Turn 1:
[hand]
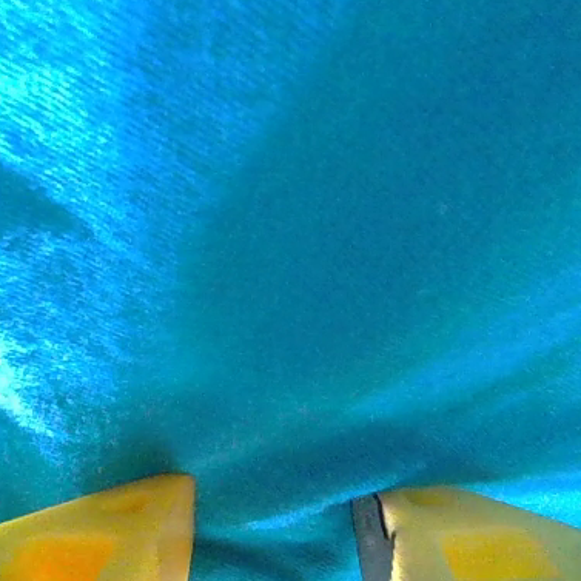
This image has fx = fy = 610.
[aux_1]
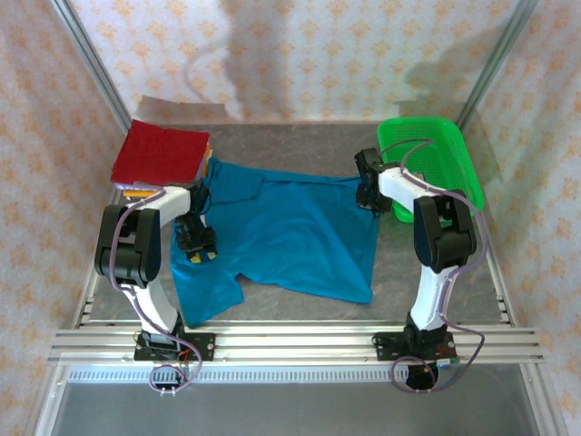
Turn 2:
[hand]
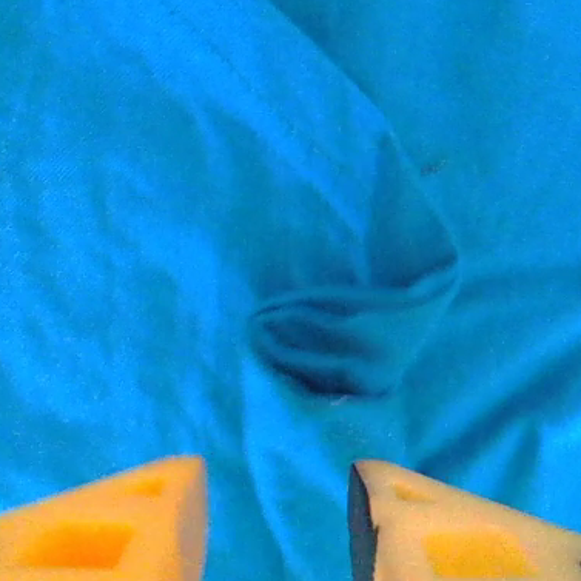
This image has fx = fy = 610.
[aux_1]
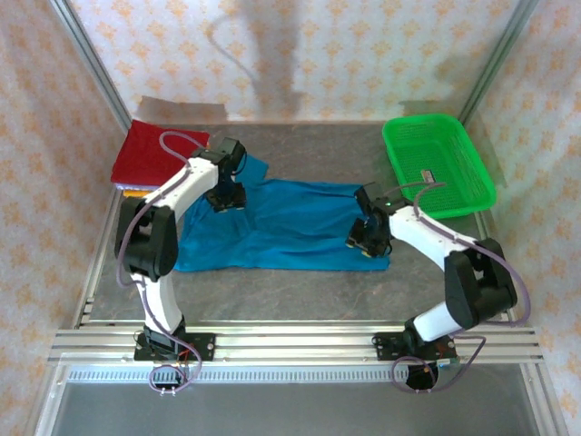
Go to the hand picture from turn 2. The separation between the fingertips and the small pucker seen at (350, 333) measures 4.1 cm.
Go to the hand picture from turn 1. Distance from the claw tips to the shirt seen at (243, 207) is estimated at 5.5 cm.
